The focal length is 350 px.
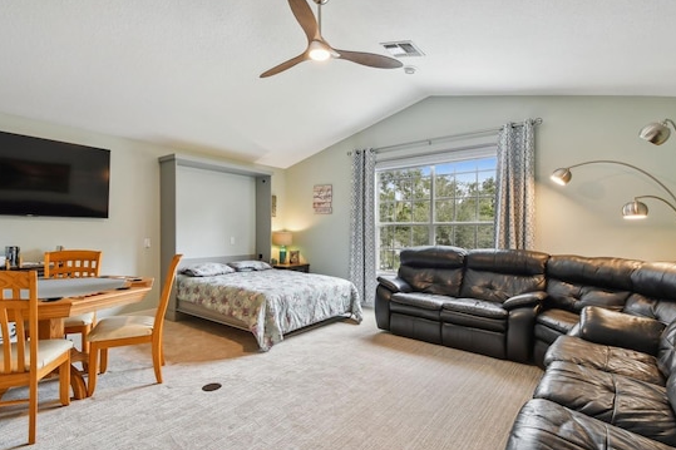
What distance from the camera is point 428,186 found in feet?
17.4

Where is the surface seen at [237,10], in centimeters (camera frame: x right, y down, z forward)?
(-84, -178, 290)

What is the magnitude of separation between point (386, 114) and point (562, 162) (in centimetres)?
251

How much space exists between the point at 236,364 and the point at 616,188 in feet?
14.3

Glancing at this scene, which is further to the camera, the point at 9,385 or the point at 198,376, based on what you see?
the point at 198,376

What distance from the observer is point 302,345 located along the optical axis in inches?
143

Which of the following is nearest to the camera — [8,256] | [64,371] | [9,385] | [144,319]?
[9,385]

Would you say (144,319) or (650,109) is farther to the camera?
(650,109)

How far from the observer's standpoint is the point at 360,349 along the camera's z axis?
3552 millimetres

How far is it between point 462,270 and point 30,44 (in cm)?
475

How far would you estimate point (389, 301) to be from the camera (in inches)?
161

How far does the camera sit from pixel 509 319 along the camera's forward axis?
129 inches

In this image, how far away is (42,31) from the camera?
2723mm

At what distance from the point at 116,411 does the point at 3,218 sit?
2.76 m

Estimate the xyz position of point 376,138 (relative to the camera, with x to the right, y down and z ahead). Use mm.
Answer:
(625, -1390, 5616)

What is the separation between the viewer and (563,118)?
13.5ft

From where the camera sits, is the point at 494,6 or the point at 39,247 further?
the point at 39,247

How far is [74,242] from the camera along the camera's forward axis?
406 centimetres

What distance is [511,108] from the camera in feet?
14.7

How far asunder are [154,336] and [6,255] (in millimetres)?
2173

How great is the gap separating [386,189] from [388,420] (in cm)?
398

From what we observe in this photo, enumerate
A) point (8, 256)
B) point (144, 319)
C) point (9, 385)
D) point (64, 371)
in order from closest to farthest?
1. point (9, 385)
2. point (64, 371)
3. point (144, 319)
4. point (8, 256)

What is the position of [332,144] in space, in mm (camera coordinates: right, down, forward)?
(-91, -1395, 6066)
